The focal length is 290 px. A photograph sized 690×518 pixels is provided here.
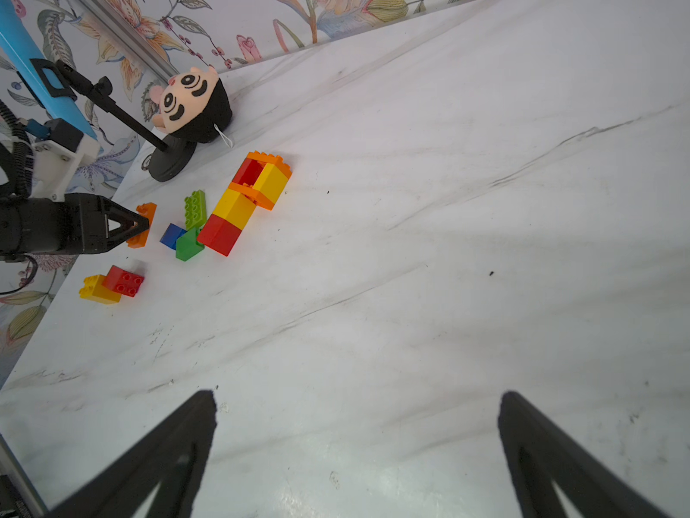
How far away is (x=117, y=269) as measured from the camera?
45.1cm

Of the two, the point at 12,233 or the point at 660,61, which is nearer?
the point at 660,61

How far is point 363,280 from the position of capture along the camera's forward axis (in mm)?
290

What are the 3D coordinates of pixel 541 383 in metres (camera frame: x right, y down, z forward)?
(0.137, 0.081, 0.199)

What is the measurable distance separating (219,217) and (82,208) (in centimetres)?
13.9

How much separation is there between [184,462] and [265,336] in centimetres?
24.3

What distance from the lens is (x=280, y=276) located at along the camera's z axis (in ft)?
1.124

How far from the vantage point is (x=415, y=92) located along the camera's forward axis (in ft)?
1.157

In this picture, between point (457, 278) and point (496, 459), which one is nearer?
point (496, 459)

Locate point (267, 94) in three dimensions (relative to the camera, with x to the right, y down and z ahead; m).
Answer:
(-0.138, -0.274, 0.512)

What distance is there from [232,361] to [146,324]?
0.180m

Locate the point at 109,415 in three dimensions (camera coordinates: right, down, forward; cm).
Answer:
(-29.9, 18.5, 38.8)

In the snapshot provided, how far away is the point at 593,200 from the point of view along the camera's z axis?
0.222 metres

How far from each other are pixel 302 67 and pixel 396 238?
1.221ft

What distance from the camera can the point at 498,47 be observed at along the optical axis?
319 millimetres

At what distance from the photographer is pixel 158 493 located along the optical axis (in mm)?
78

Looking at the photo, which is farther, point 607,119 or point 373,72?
point 373,72

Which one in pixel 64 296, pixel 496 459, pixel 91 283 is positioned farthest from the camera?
pixel 64 296

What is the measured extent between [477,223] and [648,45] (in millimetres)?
216

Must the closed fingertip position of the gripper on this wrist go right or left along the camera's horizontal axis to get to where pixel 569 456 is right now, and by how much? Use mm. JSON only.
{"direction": "right", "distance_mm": 50}

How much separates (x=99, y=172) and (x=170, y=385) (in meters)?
0.551

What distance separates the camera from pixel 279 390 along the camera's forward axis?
290 millimetres

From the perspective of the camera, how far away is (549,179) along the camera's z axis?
24.3cm

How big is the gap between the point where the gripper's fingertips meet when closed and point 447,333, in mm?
163

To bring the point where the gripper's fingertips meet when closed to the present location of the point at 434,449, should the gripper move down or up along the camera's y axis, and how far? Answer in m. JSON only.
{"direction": "down", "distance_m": 0.083}

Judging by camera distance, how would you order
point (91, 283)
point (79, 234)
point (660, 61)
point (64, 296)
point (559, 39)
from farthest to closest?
point (64, 296) → point (91, 283) → point (79, 234) → point (559, 39) → point (660, 61)

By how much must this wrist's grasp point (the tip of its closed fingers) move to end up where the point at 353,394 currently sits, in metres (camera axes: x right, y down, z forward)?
(0.004, 0.062, 0.159)
